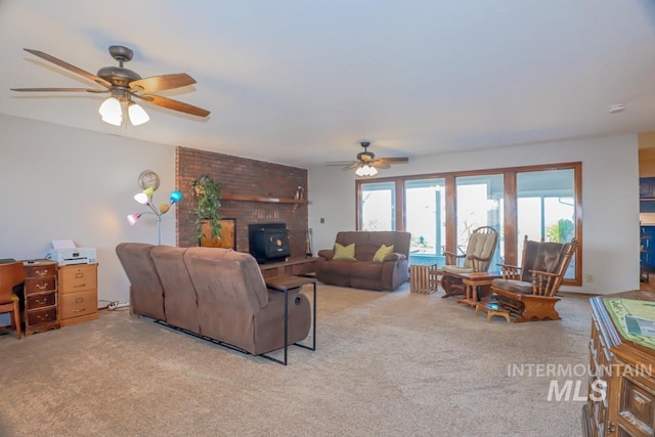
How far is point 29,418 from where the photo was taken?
86.4 inches

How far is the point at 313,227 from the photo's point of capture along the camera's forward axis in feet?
28.0

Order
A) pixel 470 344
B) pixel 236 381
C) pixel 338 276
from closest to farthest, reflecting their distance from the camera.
pixel 236 381 → pixel 470 344 → pixel 338 276

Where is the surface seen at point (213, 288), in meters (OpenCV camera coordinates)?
(-1.05, 0.64, 3.18)

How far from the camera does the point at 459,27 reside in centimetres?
226

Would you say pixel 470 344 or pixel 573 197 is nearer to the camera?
pixel 470 344

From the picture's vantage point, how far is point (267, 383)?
2.63 metres

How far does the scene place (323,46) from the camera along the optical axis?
98.2 inches

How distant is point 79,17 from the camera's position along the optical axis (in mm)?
2115

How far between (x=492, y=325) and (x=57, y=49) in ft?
15.9

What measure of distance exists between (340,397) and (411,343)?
1271 mm

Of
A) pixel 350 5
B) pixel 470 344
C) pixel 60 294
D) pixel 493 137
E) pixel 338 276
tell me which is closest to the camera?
pixel 350 5

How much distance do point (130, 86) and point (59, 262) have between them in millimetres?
2761

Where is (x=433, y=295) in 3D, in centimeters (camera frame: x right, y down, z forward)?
(174, 126, 568)

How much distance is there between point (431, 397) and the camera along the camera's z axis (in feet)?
7.89

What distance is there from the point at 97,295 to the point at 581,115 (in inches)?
261

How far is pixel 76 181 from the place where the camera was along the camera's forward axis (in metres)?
4.64

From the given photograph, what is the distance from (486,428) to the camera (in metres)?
2.05

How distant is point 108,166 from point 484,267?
580cm

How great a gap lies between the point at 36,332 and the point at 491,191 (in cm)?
704

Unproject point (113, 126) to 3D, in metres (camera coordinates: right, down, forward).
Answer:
(-2.84, -1.22, 4.58)

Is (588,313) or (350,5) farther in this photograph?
(588,313)

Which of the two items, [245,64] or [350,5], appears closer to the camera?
[350,5]
